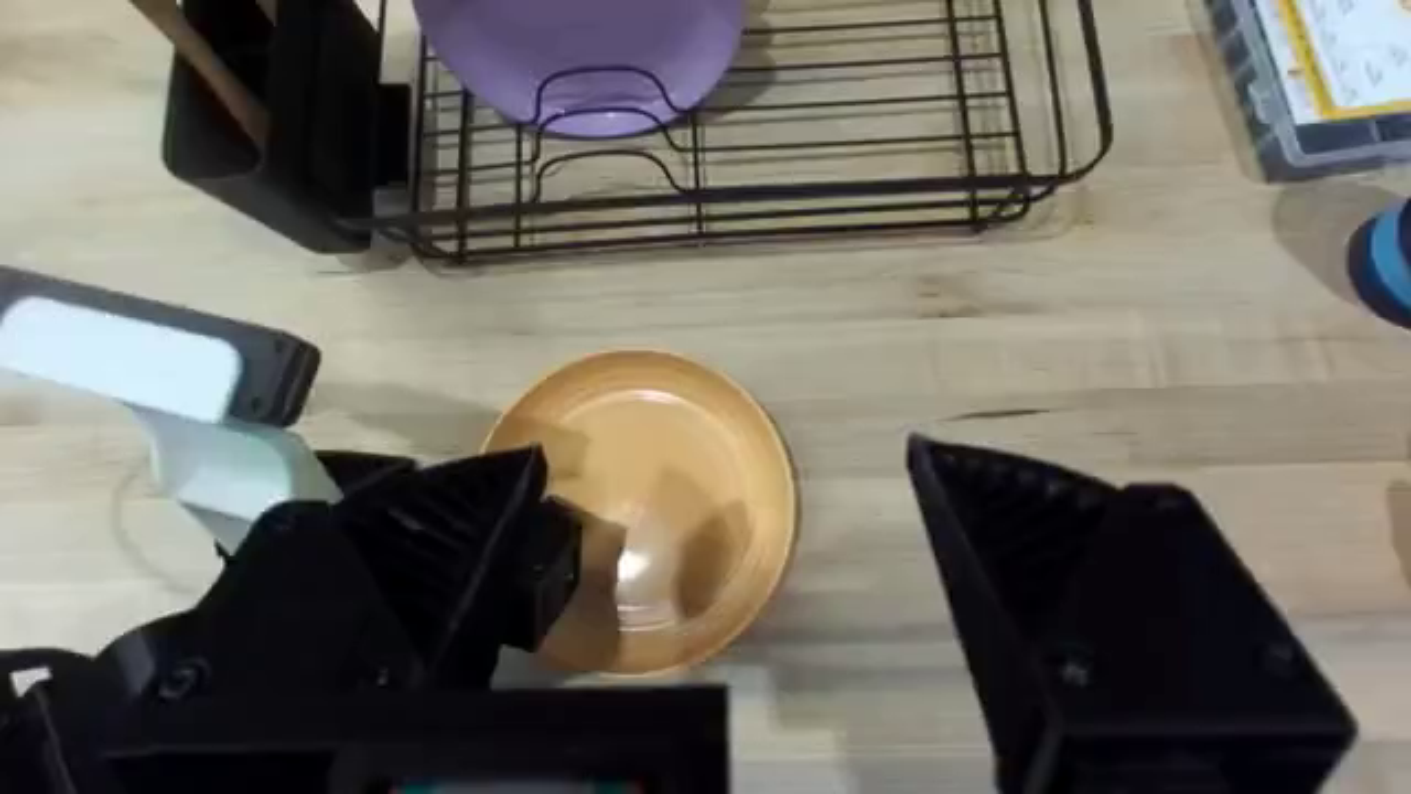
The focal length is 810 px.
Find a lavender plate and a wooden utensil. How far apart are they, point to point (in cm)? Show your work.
Lavender plate: pixel (589, 67), depth ≈ 46.6 cm
Wooden utensil: pixel (243, 111), depth ≈ 40.8 cm
Gap across the image ≈ 17.2 cm
Depth gap = 46.6 − 40.8 = 5.8 cm
Total distance = √(gap across the image² + depth gap²) = √(17.2² + 5.8²) = 18.2 cm
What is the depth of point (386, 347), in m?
0.486
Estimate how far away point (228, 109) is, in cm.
41.4
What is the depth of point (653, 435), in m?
0.462
